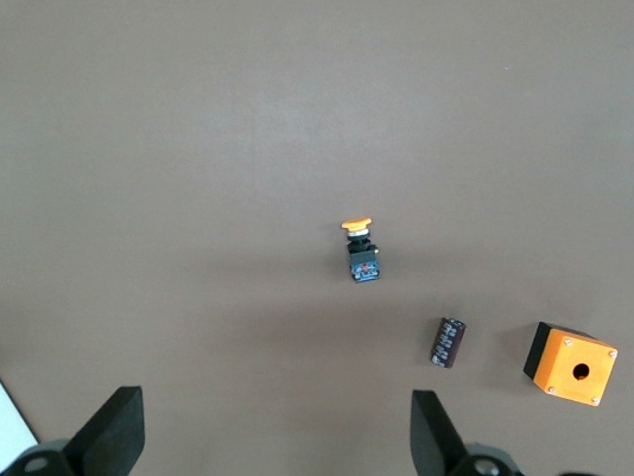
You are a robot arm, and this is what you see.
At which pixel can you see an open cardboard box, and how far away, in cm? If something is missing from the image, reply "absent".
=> absent
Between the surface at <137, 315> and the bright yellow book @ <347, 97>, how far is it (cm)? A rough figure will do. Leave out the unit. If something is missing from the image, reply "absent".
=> absent
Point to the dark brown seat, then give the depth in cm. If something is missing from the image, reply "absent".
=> absent
Depth to the surface at <395, 58>, please. In cm, please. A rough figure will do. Leave out the unit.
=> 59
Estimate depth: the yellow-capped button @ <359, 252>. In cm, please. A rough figure will do. Leave out the unit. If something is missing from the image, reply "absent".
=> 59
